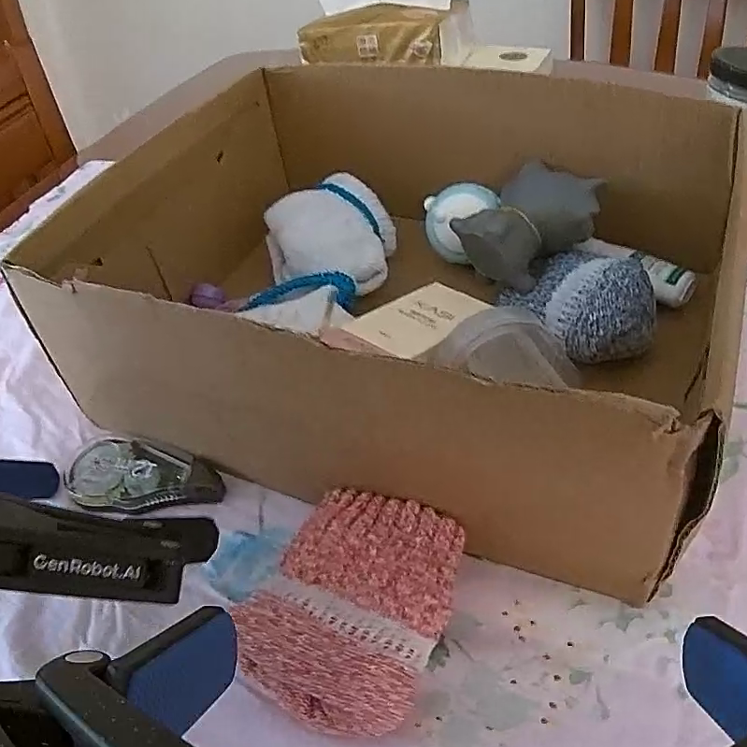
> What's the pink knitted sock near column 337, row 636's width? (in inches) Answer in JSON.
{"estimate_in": 2.4}
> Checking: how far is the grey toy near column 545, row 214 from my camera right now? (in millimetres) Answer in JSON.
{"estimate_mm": 322}
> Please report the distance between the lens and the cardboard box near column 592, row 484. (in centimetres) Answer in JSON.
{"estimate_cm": 19.7}
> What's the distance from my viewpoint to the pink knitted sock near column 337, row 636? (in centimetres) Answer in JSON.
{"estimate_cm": 21.3}
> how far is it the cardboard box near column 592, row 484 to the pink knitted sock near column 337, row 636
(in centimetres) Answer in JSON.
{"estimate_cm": 9.2}
